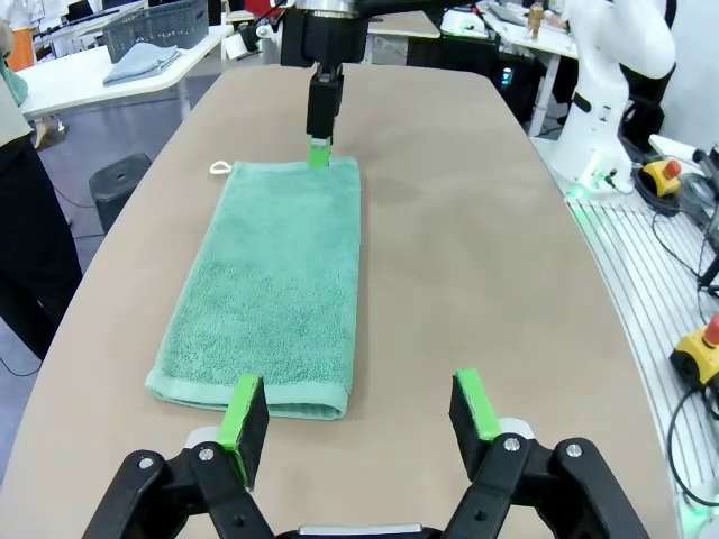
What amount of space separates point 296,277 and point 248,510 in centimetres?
32.9

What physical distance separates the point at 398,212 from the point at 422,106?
320 millimetres

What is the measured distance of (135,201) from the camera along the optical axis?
486 millimetres

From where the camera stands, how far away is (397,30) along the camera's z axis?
4.877 feet

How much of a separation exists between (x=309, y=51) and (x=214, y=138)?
285 millimetres

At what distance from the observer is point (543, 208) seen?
497 mm

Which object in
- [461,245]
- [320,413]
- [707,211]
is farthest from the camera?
[707,211]

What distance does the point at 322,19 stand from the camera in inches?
13.63

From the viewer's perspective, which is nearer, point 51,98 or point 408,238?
point 408,238

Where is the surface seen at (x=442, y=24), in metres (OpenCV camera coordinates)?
(0.395, -1.188, 1.635)

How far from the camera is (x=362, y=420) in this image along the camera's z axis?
1.005ft

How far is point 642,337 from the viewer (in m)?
0.529

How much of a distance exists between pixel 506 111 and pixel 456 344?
53.9 centimetres

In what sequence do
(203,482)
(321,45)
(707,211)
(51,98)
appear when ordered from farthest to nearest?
(51,98)
(707,211)
(321,45)
(203,482)

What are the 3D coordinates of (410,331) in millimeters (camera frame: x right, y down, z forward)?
(48, 50, 365)

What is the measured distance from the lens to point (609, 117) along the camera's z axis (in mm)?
662

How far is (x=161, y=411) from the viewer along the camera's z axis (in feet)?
0.986

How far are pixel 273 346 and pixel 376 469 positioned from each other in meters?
0.139

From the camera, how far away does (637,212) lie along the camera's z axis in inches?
29.40

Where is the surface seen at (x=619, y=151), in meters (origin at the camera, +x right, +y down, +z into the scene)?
(0.566, -0.272, 0.726)

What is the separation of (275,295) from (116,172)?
4.458 ft

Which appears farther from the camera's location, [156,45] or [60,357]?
[156,45]

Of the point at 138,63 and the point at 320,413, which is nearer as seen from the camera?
the point at 320,413
